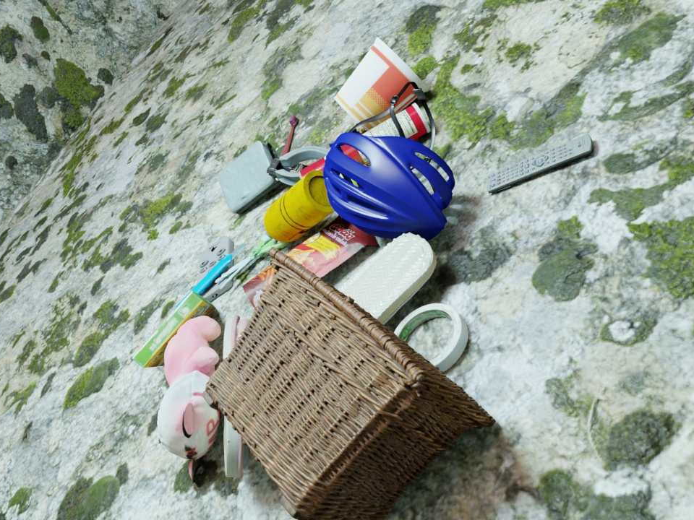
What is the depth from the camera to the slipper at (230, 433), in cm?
86.1
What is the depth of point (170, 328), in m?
1.035
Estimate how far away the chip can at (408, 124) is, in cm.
106.3
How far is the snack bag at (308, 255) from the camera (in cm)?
100.7
